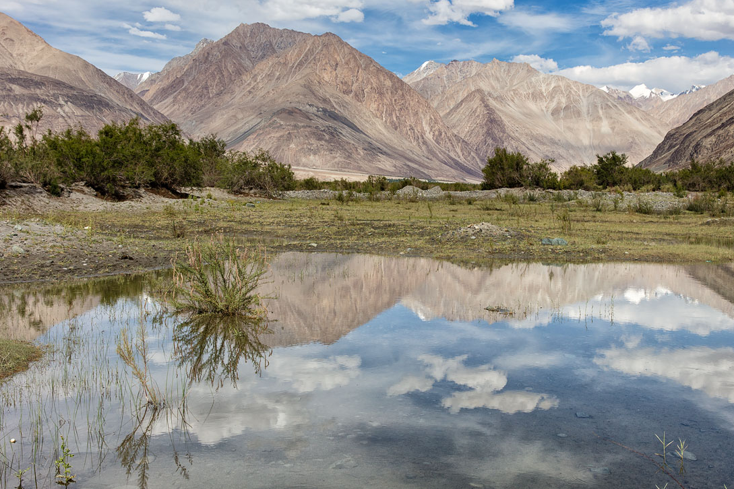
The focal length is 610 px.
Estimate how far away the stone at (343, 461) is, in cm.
466.4
